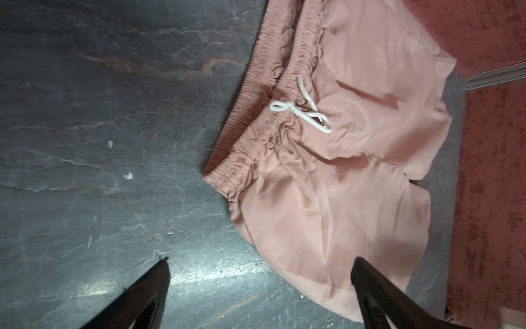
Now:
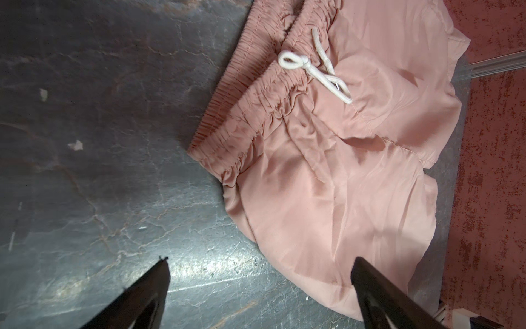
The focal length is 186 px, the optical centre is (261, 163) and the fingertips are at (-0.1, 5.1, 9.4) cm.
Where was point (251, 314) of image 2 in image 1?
[252, 306]
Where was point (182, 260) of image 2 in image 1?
[198, 259]
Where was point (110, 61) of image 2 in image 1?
[150, 117]
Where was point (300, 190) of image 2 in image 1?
[290, 203]
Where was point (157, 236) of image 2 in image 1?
[180, 240]
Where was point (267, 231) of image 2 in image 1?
[262, 236]
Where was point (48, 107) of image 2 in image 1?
[113, 151]
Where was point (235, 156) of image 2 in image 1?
[236, 179]
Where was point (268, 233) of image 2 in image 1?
[263, 238]
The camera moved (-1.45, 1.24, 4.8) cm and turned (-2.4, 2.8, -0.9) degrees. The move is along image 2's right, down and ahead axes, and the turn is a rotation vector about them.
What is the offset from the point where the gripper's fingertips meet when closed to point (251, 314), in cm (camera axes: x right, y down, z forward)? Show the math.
In image 1: (252, 306)
Lens distortion: small
With the camera's turn undone = (252, 306) rotated by (2.4, -2.8, 0.9) degrees = (241, 294)
Shift in y = 294 - 314 = -20 px
Pixels from centre = 294 - 163 = 131 px
Depth = (focal length · move down - pixels from centre · move ahead) / shift = (186 · 1.24 - 131 · 4.8) / (-20) = (230.64 - 628.8) / (-20) = -398.16 / (-20) = 19.9 cm
Right of the camera ≈ -1.1 cm
Down from the camera ≈ 15.2 cm
From the fingertips = (right, down, depth) - fingertips = (-1.1, 15.2, 19.9) - (-0.1, 5.1, 9.4) = (-1.0, 10.1, 10.5) cm
Between the fingers? no
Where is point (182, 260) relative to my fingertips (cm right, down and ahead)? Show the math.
In image 1: (198, 259)
Lens distortion: small, but non-square pixels can throw off triangulation
Depth ≈ 15.1 cm
Right of the camera ≈ -6.4 cm
Down from the camera ≈ 7.4 cm
From the fingertips = (right, down, depth) - fingertips = (-6.4, 7.4, 15.1) - (-0.1, 5.1, 9.4) = (-6.3, 2.3, 5.7) cm
Between the fingers? no
